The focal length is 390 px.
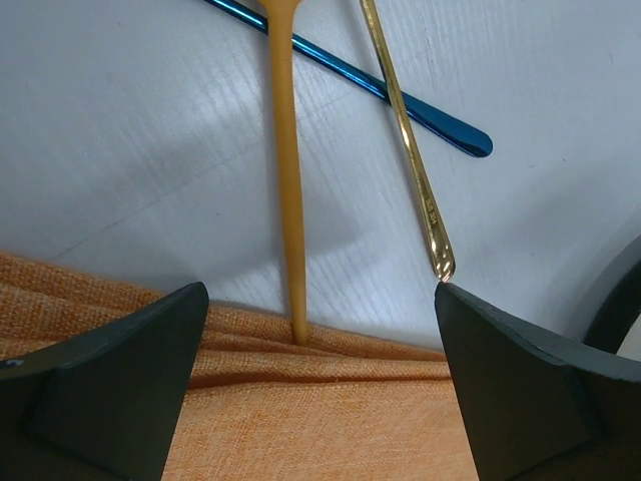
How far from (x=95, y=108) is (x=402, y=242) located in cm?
12.8

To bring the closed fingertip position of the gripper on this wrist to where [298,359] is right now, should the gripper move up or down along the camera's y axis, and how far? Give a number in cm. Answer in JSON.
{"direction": "down", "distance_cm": 2.9}

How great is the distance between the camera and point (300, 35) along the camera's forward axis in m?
0.128

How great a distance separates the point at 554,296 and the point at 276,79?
22.0cm

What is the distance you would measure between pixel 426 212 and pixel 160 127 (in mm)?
111

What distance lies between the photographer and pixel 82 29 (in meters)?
0.105

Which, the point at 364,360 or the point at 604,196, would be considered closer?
the point at 364,360

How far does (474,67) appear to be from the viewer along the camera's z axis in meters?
0.161

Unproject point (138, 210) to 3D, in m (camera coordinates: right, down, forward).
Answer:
(-0.060, -0.012, 0.128)

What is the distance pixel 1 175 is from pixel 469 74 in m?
0.168

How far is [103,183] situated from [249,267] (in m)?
0.058

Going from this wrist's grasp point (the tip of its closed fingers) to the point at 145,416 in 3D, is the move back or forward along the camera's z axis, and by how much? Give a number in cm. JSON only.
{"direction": "back", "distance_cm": 4.9}

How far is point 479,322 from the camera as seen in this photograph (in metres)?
0.107

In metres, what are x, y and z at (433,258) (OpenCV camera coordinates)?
(0.053, 0.005, 0.190)

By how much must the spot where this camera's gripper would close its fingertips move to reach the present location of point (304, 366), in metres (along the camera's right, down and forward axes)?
(-0.006, 0.033, 0.016)

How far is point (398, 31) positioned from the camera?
0.142 metres

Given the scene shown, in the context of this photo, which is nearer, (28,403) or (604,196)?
(28,403)

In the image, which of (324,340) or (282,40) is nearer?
(282,40)

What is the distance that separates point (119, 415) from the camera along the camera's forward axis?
88 mm

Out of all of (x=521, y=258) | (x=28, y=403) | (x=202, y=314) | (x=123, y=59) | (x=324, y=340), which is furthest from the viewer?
(x=521, y=258)

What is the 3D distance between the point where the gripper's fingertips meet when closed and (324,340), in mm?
37

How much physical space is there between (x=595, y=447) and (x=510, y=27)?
16.0 centimetres

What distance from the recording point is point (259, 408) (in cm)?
16.4

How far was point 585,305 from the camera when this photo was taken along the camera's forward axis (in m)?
0.266

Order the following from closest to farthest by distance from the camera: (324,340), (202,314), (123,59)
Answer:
(123,59) → (202,314) → (324,340)

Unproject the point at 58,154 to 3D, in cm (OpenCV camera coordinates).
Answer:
(-7.7, -2.7, 11.3)

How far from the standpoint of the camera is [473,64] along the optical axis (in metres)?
0.160
